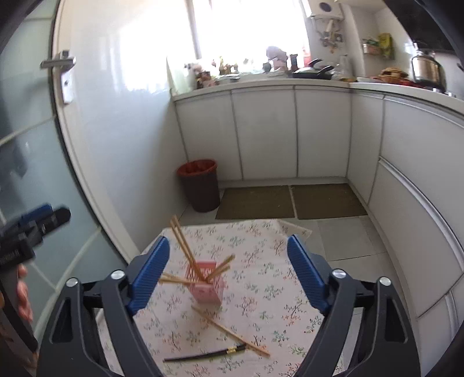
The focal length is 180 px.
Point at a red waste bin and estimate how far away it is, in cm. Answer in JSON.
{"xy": [199, 177], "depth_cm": 105.4}
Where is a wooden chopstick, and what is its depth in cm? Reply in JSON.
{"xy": [208, 318], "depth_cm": 36.2}
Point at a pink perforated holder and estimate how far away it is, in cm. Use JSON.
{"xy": [205, 293], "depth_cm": 37.7}
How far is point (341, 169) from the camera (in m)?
1.14
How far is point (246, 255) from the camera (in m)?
0.53
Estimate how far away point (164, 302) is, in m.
0.41
